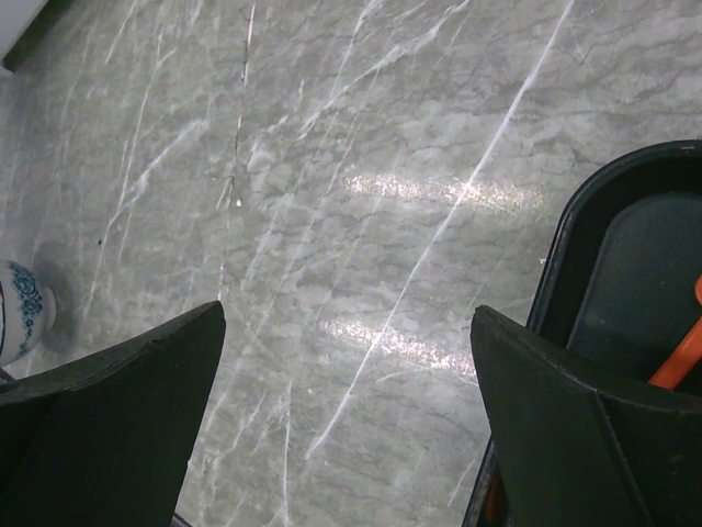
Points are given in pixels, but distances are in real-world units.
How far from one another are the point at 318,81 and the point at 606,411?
24.5 centimetres

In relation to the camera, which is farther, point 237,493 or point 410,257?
point 237,493

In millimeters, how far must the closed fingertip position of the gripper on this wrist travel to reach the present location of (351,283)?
101

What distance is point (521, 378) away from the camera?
10.1 cm

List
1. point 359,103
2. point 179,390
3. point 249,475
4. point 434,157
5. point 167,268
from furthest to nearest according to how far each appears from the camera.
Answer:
point 167,268
point 249,475
point 359,103
point 434,157
point 179,390

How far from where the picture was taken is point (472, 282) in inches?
8.35

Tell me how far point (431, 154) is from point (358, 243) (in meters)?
0.064

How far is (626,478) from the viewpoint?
0.062 m

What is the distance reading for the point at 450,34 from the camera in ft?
0.711

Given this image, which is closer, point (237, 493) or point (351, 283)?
point (351, 283)

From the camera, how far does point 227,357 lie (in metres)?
0.310

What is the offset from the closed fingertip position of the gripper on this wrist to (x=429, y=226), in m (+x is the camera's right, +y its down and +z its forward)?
(0.042, -0.036, 0.075)

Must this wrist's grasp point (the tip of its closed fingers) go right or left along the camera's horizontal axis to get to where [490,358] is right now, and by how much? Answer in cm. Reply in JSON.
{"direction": "right", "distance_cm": 4.4}

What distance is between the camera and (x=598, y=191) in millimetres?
161

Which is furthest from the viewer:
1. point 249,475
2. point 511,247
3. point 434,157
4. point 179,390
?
point 249,475

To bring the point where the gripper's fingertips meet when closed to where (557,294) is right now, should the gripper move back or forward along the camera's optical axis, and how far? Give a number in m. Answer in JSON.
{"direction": "forward", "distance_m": 0.022}

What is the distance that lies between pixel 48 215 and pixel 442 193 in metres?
0.456

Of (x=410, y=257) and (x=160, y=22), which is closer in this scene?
(x=410, y=257)

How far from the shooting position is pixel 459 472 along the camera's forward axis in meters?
0.216

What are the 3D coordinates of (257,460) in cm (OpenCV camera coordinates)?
(-7.0, 13.7, 29.5)

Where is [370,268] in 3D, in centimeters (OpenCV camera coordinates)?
(0.6, 0.4, 24.4)

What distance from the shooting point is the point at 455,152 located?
21.6cm

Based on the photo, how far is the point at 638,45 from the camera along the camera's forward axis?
0.173 m

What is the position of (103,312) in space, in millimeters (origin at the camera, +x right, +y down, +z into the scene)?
(-242, 49, 406)

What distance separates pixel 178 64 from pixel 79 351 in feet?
0.984

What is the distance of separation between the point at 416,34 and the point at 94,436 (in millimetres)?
226

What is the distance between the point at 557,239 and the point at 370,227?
4.14 inches
